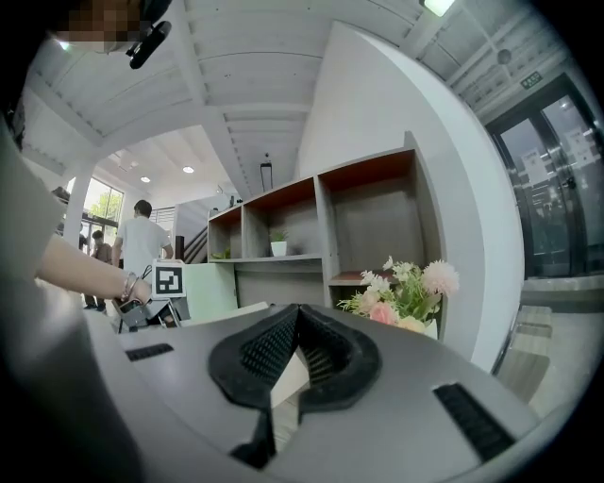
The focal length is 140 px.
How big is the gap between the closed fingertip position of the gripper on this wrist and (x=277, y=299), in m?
0.510

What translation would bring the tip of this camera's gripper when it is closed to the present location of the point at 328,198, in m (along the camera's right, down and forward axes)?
(0.088, -0.164, 0.307)

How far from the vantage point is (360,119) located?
1.874 ft

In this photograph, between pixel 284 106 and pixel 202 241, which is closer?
pixel 284 106

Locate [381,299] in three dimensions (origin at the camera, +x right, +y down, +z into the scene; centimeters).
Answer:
(13.5, 10.8, 21.0)

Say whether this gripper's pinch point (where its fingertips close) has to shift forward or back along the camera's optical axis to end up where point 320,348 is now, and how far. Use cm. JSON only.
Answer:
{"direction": "back", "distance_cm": 2.8}

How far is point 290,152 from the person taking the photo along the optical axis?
237.2 centimetres

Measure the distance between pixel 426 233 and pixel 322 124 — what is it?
1.292 metres

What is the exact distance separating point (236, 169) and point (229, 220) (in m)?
2.390

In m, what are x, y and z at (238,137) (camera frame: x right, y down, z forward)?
(-0.987, -1.535, 1.846)

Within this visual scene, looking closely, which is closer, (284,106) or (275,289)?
(275,289)

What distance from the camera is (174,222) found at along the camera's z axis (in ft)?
8.353

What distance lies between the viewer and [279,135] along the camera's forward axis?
1.944 metres

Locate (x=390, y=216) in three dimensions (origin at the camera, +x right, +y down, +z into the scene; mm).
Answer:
(257, -56, 373)

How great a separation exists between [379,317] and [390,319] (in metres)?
0.014

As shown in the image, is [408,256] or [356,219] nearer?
[408,256]

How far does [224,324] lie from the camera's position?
0.069 m

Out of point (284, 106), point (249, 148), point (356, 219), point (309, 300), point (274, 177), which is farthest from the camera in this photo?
point (274, 177)

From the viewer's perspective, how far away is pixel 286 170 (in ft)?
9.566

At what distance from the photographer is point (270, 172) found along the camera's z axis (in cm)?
234.6

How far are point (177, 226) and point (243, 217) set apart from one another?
3.326m

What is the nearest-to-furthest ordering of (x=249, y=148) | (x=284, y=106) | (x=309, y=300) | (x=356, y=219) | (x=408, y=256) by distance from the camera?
(x=408, y=256) → (x=356, y=219) → (x=309, y=300) → (x=284, y=106) → (x=249, y=148)

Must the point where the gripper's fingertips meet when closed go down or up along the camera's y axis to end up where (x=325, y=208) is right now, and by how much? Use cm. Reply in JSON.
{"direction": "up", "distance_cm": 12.6}

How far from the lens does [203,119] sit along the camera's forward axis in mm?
1203

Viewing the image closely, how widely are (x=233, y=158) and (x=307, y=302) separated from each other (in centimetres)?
266.5

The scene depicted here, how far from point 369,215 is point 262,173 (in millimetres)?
2397

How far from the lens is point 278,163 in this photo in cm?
265.7
